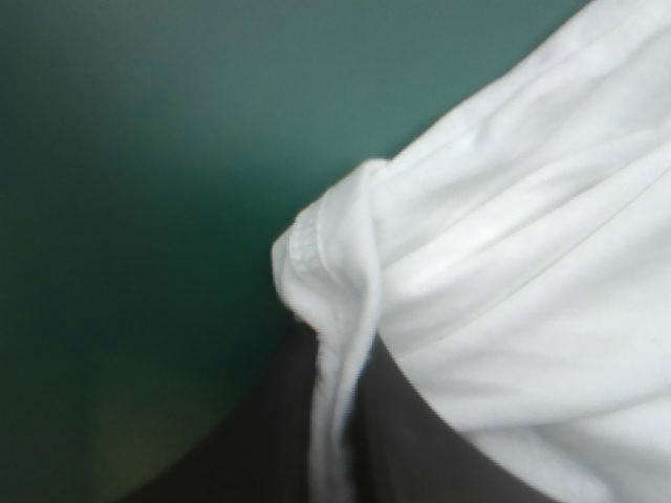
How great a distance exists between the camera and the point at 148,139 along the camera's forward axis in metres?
0.112

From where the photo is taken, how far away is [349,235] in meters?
0.113

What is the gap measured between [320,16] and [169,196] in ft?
0.168

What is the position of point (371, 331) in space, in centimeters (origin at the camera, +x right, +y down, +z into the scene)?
(0.8, 2.2, 10.7)

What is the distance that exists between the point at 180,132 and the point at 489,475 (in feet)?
0.286

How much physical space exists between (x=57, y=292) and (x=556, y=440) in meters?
0.121

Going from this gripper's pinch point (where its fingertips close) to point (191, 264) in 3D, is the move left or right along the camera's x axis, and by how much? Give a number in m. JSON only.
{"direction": "left", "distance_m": 0.033}

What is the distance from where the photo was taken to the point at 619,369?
12.3cm

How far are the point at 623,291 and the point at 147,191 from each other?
0.112 metres

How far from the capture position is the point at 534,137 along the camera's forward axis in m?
0.120

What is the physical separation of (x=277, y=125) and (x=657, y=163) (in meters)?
0.090

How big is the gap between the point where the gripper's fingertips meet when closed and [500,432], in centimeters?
4.3

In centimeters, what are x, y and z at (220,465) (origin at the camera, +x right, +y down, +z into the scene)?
(-1.4, 3.0, 6.6)

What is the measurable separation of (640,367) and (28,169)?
0.472 feet

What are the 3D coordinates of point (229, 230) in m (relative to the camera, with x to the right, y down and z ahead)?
(-0.023, 0.001, 0.116)

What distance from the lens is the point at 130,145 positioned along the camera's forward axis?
112mm

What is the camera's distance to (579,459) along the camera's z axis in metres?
0.128

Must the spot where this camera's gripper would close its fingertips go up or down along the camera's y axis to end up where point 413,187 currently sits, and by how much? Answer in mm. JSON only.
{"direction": "up", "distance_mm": 40}

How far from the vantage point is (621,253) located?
0.124m

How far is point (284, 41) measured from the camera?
113 millimetres

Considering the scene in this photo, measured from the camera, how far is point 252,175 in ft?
0.377

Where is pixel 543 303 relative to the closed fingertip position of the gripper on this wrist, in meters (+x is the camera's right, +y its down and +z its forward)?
(0.048, -0.013, 0.002)
